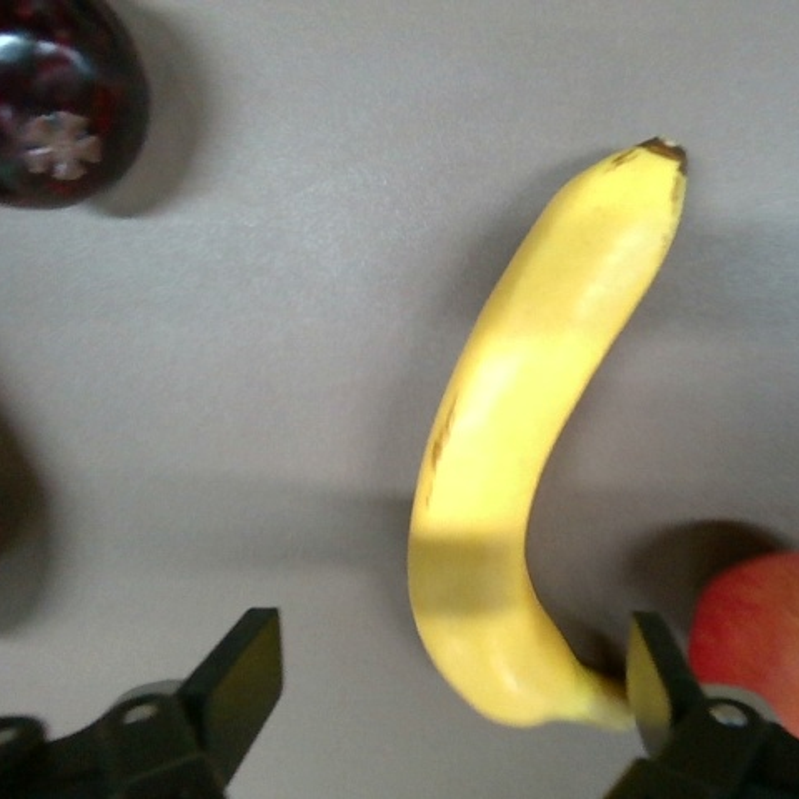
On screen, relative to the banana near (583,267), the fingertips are lower.
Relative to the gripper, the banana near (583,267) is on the right.
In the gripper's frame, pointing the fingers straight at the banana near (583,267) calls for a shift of 3.3 centimeters to the right and 9.8 centimeters up.
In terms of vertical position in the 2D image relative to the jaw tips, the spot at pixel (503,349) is further up.
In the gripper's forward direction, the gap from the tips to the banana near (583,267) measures 1.3 centimeters.
